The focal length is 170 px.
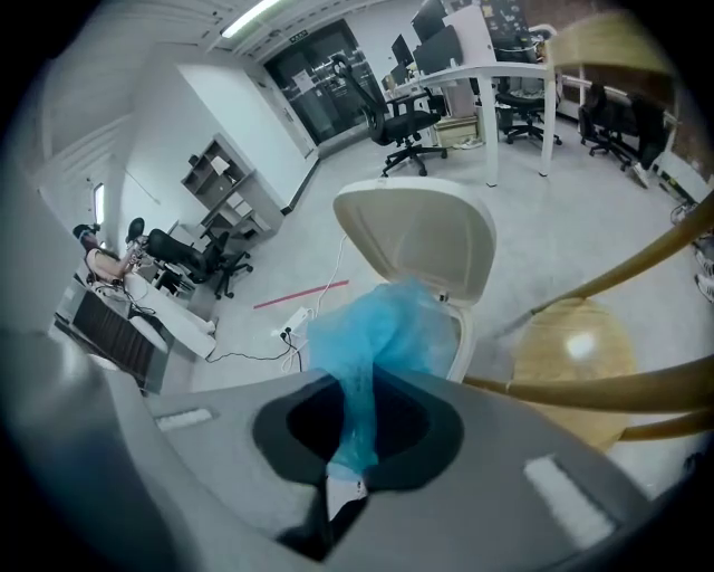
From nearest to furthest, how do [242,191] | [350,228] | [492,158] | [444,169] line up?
[350,228] → [492,158] → [444,169] → [242,191]

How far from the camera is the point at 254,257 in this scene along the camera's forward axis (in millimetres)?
1769

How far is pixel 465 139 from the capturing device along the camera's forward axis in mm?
1267

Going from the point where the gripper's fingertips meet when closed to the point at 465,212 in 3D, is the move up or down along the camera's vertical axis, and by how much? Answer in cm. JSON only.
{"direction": "up", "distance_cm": 10.0}

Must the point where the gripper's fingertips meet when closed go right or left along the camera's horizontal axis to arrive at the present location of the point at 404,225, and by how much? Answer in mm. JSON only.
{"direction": "right", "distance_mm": 49}

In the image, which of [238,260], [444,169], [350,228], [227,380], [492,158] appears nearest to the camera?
[350,228]

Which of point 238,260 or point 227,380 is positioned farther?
point 238,260

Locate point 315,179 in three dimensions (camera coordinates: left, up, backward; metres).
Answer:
(0.770, 1.684, -2.495)

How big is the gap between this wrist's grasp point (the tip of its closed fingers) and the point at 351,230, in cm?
16.6

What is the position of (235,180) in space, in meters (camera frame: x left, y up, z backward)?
(1.422, 1.137, -1.477)

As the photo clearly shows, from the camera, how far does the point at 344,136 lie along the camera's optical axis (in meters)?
3.16

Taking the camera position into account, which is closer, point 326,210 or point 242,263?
point 326,210

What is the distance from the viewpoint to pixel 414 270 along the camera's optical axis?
25.8 centimetres

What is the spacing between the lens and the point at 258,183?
64.82 inches

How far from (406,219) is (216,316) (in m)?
2.14

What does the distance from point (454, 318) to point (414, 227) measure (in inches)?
7.97

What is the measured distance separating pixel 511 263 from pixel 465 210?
0.79 metres

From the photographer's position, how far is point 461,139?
1281 mm

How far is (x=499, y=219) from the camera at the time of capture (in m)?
0.75

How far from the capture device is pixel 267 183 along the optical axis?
1.72 m

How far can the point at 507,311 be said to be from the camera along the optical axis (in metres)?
0.53

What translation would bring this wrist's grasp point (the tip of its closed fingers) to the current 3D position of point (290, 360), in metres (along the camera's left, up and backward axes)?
(0.378, -0.377, -0.718)

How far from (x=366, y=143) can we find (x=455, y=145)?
1.97m

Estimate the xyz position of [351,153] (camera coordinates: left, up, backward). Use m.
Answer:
(0.172, 2.261, -2.576)

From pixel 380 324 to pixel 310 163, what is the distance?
3701 millimetres

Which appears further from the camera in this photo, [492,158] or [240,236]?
[240,236]

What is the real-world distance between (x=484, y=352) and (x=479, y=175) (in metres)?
1.24
